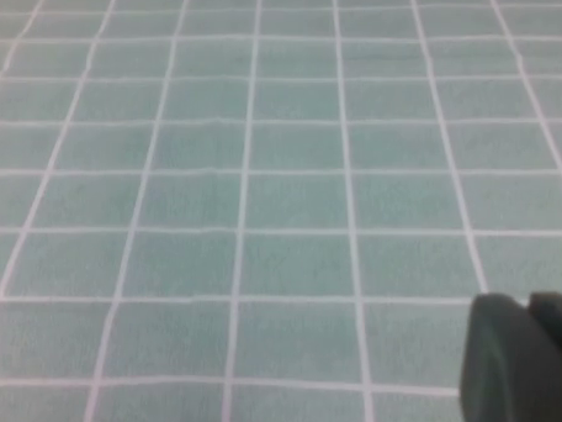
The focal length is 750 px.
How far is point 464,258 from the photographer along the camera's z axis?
12.51 inches

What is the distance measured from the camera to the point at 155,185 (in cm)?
35.4

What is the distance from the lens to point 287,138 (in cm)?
38.2

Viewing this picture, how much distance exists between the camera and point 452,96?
1.335 ft

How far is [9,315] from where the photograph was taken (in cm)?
29.5

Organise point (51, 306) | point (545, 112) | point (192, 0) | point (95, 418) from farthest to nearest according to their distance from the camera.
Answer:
point (192, 0)
point (545, 112)
point (51, 306)
point (95, 418)

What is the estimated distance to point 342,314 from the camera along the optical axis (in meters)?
0.30

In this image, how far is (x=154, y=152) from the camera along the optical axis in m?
0.37

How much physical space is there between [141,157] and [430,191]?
0.14 metres

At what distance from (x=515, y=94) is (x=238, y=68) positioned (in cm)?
15.2

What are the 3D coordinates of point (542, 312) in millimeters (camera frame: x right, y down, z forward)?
(36, 14, 105)

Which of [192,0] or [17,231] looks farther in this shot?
[192,0]

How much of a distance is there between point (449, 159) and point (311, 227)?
8.3cm

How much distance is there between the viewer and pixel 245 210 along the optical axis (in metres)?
0.34

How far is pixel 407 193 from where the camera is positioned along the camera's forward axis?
1.147 ft

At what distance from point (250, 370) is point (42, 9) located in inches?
12.80

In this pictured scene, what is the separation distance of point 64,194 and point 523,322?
0.29m

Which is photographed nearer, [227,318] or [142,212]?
[227,318]

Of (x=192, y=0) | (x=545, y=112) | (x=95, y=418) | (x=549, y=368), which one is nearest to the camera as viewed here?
(x=549, y=368)

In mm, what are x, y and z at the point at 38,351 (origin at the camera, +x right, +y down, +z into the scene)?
(-93, 54, 282)

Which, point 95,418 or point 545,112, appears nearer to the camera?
point 95,418

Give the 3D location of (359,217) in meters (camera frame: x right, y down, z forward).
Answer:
(0.035, 0.003, 0.337)

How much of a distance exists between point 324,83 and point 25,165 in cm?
16.7
